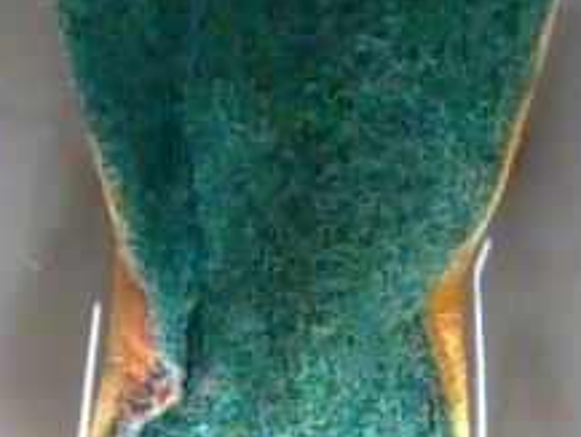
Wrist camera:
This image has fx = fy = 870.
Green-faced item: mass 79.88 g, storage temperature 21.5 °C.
Prompt: What's the z-distance of the green-faced yellow sponge located at 303,189 from the camera?
Response: 9 cm.

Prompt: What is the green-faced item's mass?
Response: The green-faced item's mass is 79.88 g.

Prompt: Which is closer: point 274,79, point 54,376?
Response: Point 274,79.

Prompt: How much is the distance from point 223,175 to the green-faced yellow sponge located at 303,189?
Response: 1 cm.

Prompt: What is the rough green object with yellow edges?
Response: Sponge

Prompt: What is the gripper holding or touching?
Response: Sponge

Prompt: Tell me the distance from the camera to point 376,44.
Response: 9 cm.

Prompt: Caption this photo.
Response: A close-up of a yellow sponge with a rough green scouring face, pinched in near the bottom.

